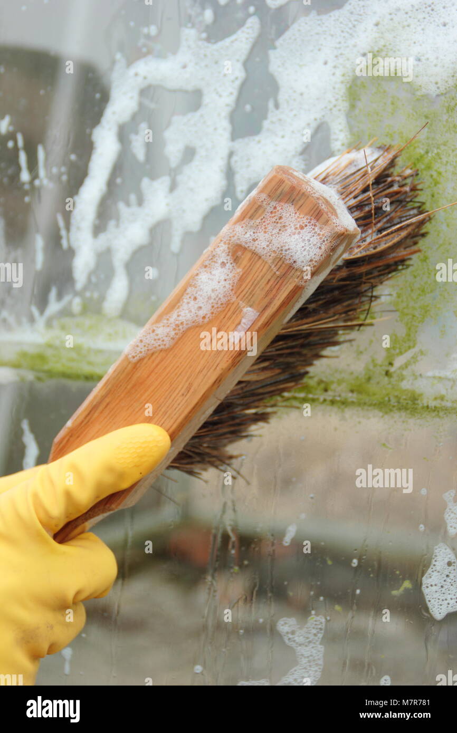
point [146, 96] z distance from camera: 0.35 m
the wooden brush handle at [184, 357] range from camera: 0.28 m
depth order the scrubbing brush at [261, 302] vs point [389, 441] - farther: point [389, 441]
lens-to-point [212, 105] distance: 0.35 m
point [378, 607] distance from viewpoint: 0.36 m
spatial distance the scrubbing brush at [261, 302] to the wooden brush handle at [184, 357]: 0.04 m
